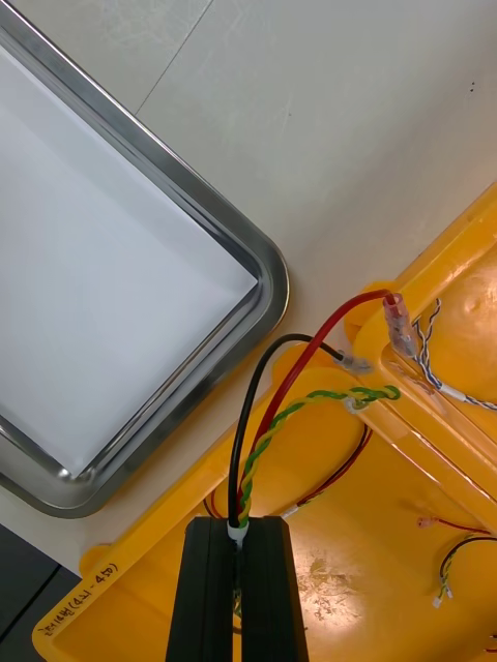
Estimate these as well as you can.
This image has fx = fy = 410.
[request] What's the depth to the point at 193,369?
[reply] 27.8 cm
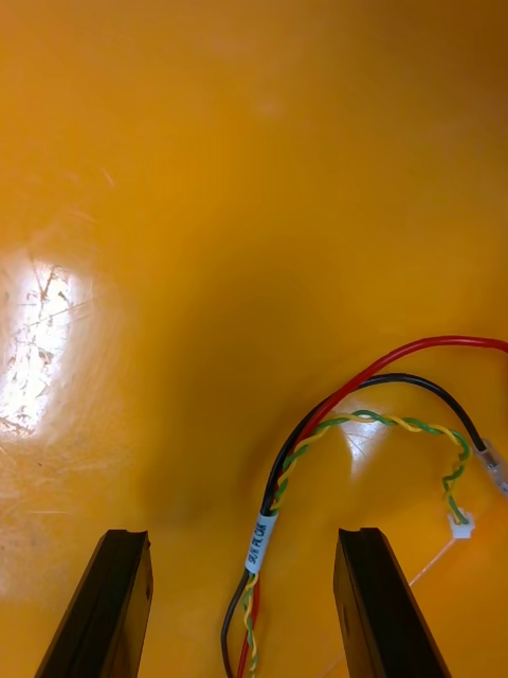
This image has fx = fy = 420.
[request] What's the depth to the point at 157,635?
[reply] 13.3 cm
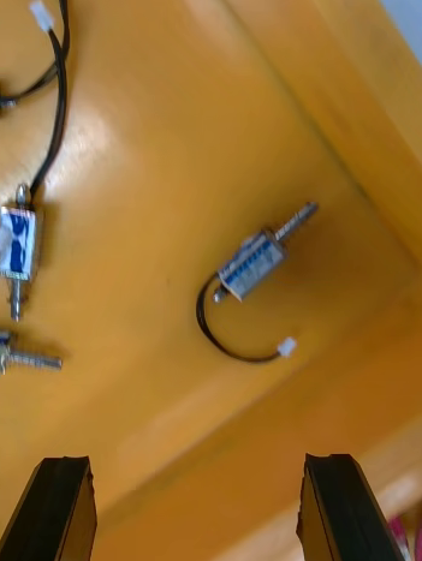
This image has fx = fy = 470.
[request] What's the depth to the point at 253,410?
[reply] 24.1 cm
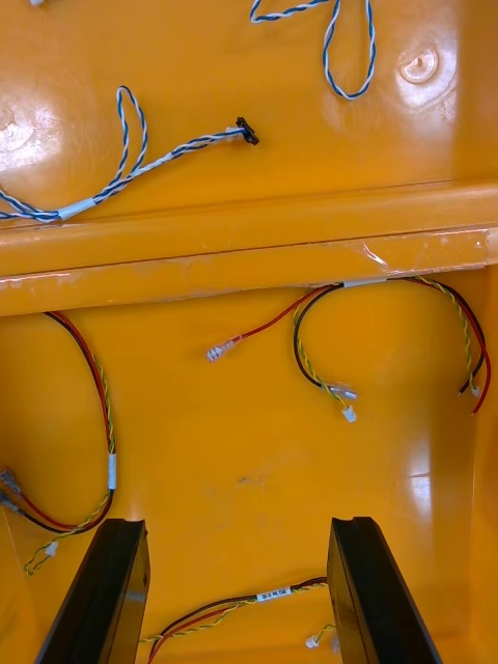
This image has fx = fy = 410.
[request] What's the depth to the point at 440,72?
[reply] 19.7 cm
